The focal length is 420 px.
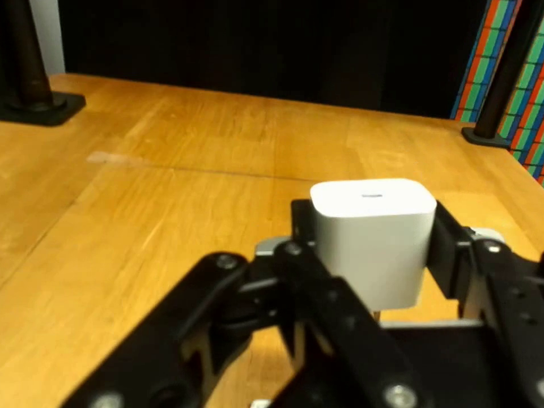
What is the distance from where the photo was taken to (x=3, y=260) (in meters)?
0.30

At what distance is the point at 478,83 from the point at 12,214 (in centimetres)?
70.3

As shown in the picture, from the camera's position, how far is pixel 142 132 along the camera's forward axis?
489 millimetres

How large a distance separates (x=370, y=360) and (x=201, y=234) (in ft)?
0.91

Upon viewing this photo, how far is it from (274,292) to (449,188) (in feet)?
1.25

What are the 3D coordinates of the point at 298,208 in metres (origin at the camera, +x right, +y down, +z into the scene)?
(0.010, 0.002, 0.157)

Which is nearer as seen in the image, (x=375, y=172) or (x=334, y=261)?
(x=334, y=261)

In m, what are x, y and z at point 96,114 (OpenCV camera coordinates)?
(-0.210, -0.108, 0.520)

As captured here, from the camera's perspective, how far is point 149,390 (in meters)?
0.08

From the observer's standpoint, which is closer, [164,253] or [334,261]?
[334,261]

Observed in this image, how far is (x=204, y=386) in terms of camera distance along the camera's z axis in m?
0.09

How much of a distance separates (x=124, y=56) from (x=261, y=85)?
19.9 cm

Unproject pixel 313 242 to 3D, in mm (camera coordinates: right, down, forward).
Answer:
(14, 13, 136)

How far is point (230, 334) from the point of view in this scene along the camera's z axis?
0.387ft

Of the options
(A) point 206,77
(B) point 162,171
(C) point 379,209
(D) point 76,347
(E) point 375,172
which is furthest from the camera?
(A) point 206,77

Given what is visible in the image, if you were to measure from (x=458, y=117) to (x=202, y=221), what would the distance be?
601 mm

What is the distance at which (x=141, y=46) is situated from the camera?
61.2cm

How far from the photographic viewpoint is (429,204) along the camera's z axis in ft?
0.47

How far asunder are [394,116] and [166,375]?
60.9 centimetres

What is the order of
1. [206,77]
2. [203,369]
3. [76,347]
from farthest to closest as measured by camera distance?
1. [206,77]
2. [76,347]
3. [203,369]

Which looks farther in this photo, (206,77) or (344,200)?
(206,77)

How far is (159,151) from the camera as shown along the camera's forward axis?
0.46m

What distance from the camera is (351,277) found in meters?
0.15
